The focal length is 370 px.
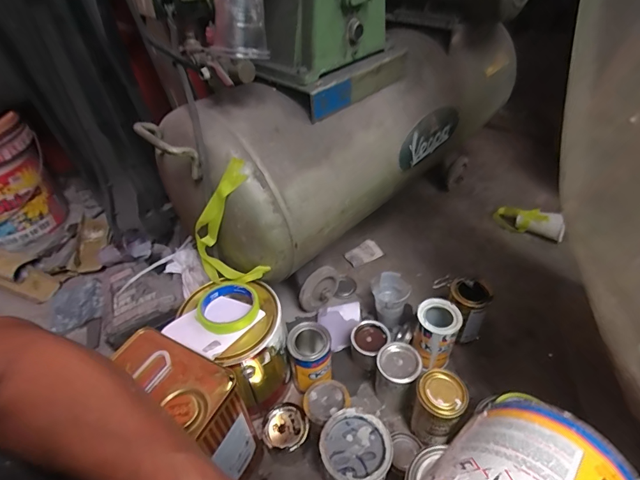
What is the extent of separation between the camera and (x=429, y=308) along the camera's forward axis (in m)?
0.677

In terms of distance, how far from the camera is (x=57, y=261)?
40.53 inches

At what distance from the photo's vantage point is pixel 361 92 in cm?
62.9

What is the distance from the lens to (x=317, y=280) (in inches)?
30.83

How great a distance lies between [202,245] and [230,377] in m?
0.231

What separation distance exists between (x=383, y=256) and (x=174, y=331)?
559mm

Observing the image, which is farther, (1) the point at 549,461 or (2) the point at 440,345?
(2) the point at 440,345

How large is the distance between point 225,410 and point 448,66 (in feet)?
2.586

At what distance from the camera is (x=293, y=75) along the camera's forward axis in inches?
22.74

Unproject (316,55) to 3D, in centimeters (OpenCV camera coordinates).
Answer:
(-0.5, -27.6, 54.7)

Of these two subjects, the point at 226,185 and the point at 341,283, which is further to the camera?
the point at 341,283

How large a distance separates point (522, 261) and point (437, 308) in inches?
15.21

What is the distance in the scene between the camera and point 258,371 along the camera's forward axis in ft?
1.889

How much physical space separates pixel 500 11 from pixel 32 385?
1.010m

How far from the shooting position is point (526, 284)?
84.8cm

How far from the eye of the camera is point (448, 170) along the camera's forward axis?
3.658ft

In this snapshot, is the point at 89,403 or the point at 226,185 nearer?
the point at 89,403

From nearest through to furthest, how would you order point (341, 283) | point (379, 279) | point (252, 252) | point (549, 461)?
point (549, 461) → point (252, 252) → point (379, 279) → point (341, 283)

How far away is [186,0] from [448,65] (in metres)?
0.550

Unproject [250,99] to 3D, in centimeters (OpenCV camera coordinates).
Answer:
(-11.3, -22.9, 59.5)

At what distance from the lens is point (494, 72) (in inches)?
35.75

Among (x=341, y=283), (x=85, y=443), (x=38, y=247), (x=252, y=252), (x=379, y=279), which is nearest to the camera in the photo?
(x=85, y=443)

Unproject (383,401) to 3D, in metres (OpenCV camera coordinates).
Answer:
(0.116, 0.297, 0.674)
